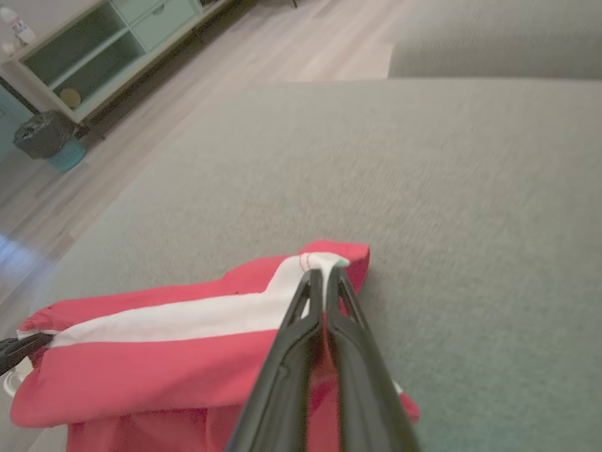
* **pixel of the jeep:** not found
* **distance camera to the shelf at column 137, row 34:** 1815 mm
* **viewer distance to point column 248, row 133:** 394 mm
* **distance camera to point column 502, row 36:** 384 mm
